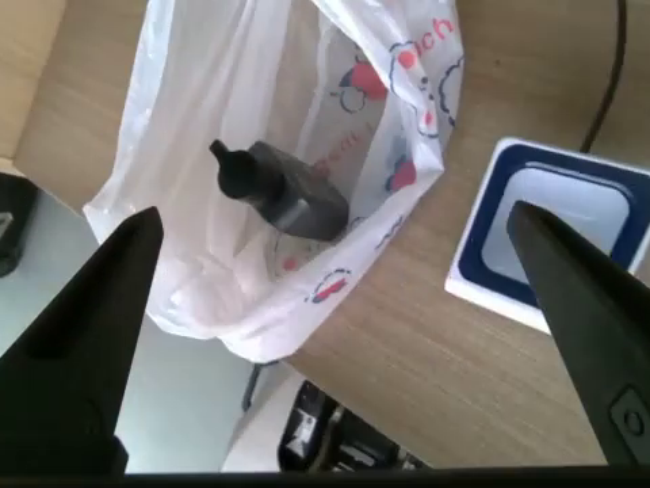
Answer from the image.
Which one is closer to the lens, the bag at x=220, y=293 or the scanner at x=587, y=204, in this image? scanner
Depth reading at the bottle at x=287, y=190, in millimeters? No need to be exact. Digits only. 292
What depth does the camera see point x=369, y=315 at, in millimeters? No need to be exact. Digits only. 368
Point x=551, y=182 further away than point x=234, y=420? no
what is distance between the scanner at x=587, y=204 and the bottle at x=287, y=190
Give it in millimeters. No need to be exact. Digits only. 176
